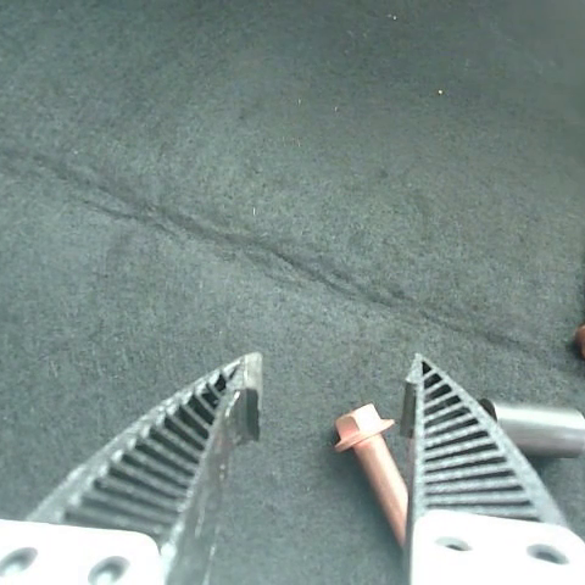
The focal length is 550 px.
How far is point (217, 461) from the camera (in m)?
0.103
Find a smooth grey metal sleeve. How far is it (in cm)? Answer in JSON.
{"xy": [540, 428], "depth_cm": 18.2}
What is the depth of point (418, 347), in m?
0.208
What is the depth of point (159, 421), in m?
0.103
